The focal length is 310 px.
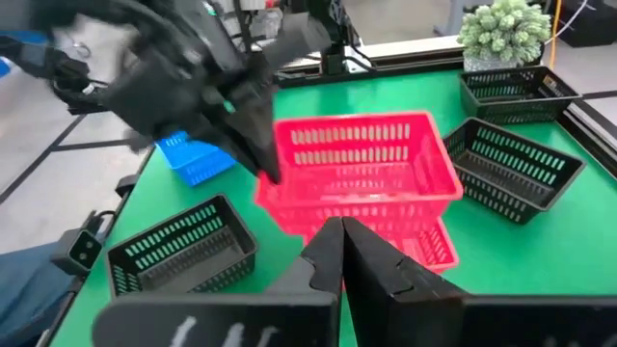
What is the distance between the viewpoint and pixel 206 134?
24.0cm

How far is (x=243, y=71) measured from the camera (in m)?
0.228

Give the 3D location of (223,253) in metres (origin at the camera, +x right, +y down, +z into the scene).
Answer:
(-0.112, 0.101, 0.403)

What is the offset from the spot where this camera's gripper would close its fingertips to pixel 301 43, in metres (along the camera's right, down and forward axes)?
(-0.016, -0.105, 0.096)

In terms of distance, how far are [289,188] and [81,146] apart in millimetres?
2396

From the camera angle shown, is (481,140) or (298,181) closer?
(298,181)

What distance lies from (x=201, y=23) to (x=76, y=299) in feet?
1.228

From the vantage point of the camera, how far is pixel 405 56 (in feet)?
2.320

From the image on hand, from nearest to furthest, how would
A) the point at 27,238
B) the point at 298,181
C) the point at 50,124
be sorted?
the point at 298,181 → the point at 27,238 → the point at 50,124

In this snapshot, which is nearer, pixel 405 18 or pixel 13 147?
pixel 13 147

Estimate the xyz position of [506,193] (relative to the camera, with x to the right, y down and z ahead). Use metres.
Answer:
(0.229, 0.022, 0.363)

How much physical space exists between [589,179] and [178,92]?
521mm

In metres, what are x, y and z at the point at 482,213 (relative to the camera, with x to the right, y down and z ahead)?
(0.224, 0.051, 0.404)

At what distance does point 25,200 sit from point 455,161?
228.4cm

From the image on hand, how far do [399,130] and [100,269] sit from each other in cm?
41.2

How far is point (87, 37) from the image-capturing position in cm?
361.5

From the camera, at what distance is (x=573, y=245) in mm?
359

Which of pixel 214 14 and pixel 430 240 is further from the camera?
pixel 430 240

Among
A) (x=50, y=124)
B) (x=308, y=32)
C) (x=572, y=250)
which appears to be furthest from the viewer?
(x=50, y=124)

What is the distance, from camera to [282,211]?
255 millimetres

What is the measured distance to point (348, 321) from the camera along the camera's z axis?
32.8cm

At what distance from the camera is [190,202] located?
476mm

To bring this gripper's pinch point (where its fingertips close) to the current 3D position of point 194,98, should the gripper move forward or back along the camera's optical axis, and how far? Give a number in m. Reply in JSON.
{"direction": "forward", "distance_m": 0.075}

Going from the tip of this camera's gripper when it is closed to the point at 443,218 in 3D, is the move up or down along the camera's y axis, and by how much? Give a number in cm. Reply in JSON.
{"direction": "down", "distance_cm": 3.8}

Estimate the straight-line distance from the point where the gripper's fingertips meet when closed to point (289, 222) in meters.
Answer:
0.162

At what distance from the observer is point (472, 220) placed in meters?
0.399

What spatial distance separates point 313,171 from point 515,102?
0.371 m
